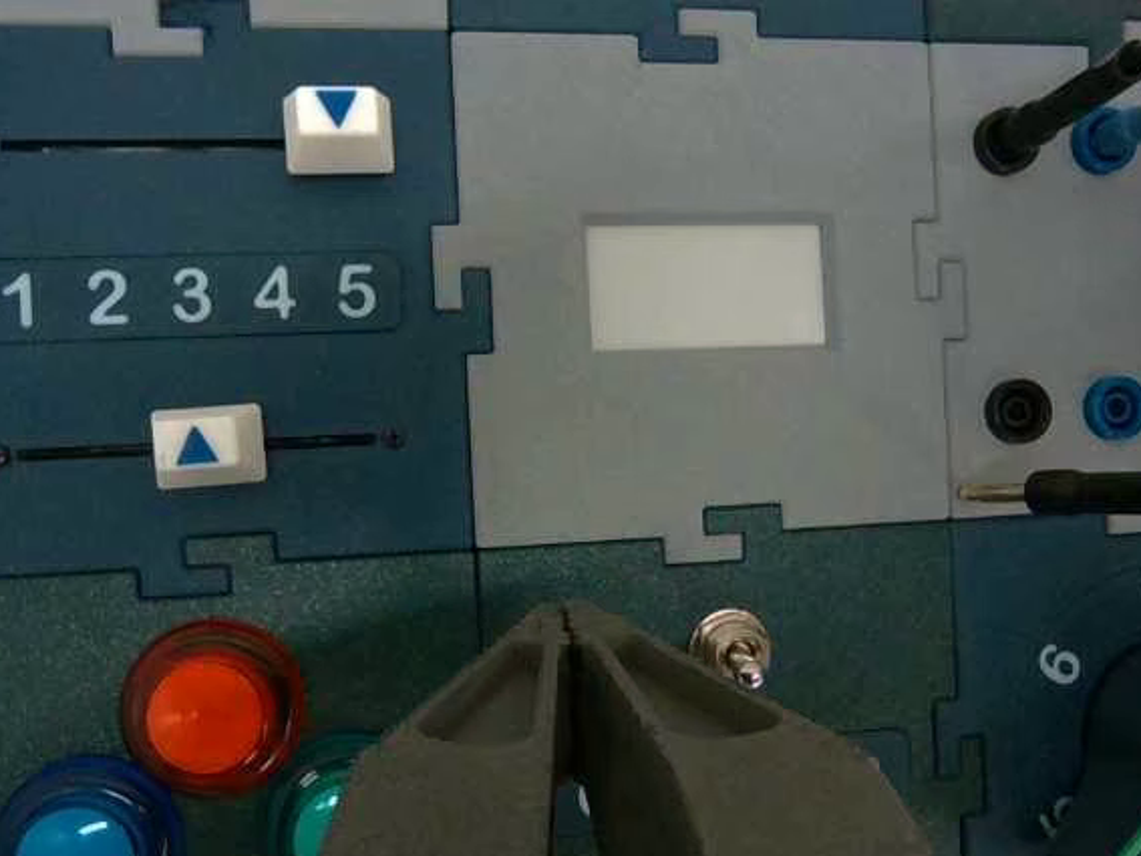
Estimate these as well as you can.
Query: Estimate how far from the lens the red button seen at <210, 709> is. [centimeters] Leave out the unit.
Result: 15.2
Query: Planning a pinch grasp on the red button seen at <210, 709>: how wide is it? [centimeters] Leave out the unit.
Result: 3.1
